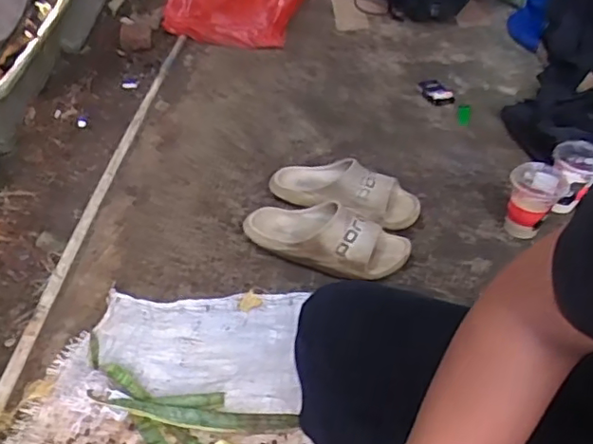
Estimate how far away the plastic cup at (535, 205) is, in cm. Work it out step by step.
Endpoints: (552, 166), (507, 233)
Real span ≈ 14.5 cm
Apparent span = sqrt((552 - 507)^2 + (233 - 166)^2) = 81 px
Focal length ≈ 580 px
Distance = focal length * real span / apparent span = 580 * 14.5 / 81 = 103.8 cm
